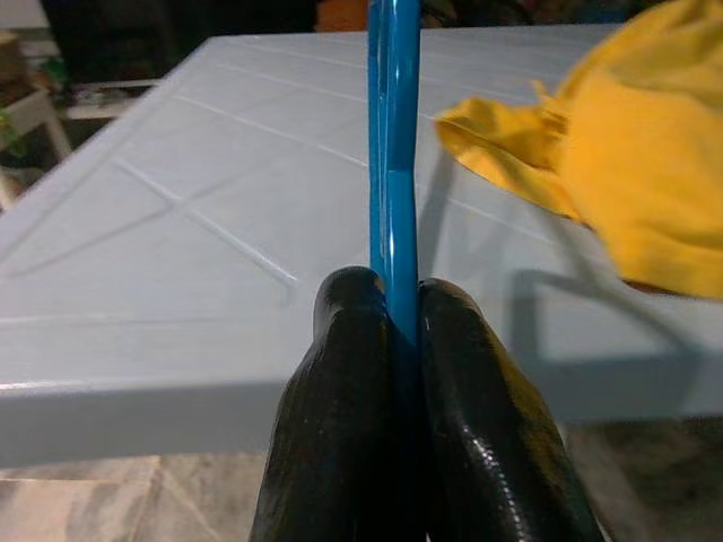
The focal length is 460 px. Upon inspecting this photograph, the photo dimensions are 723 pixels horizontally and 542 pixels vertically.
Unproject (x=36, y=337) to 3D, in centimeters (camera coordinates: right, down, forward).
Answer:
(-12.2, 2.5, 16.9)

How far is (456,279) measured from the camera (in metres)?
0.199

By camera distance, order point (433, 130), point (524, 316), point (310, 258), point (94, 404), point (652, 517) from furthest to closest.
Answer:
1. point (652, 517)
2. point (433, 130)
3. point (310, 258)
4. point (524, 316)
5. point (94, 404)

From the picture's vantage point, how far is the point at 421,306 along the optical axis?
0.266 feet

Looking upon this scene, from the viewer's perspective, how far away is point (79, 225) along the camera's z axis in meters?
0.241

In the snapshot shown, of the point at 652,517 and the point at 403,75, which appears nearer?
the point at 403,75

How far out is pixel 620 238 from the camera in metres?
0.201

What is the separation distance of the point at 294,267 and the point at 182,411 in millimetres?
80

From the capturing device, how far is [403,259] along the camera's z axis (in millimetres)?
82

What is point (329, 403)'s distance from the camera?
0.194 feet

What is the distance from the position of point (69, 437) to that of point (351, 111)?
337mm

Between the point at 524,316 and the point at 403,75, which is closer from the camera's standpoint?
the point at 403,75

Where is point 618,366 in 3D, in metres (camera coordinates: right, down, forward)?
(0.090, 0.034, 0.160)

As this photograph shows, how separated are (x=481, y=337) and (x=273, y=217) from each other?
0.631 ft

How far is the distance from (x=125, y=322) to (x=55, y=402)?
3.8 cm

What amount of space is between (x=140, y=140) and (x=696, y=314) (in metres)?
0.373

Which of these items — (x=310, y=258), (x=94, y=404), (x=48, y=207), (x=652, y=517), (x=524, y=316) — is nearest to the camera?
(x=94, y=404)

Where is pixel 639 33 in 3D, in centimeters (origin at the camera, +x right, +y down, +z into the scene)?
(21.2, -18.2, 34.6)

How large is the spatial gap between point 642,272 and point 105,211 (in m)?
0.272

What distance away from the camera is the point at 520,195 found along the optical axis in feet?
0.863

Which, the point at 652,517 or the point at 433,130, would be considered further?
the point at 652,517

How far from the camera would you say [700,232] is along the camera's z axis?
0.179m

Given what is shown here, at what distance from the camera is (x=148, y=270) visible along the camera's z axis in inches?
8.10
